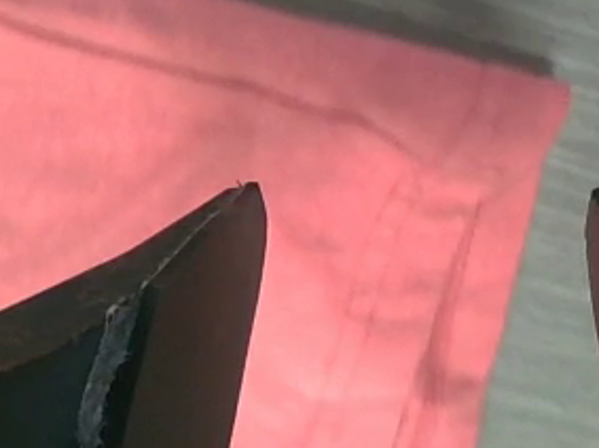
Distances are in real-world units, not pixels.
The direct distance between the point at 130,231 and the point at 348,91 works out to 0.060 m.
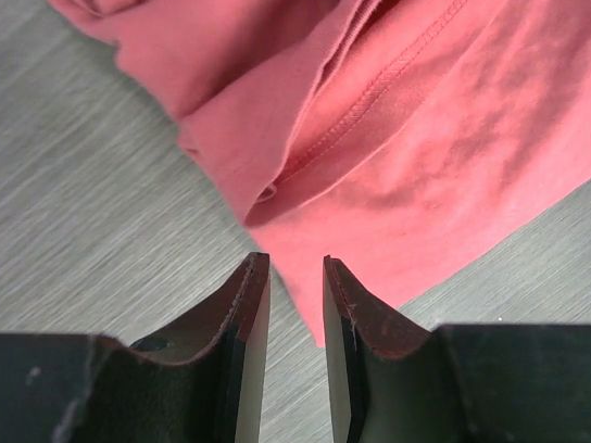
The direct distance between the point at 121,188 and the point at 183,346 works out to 0.140 m.
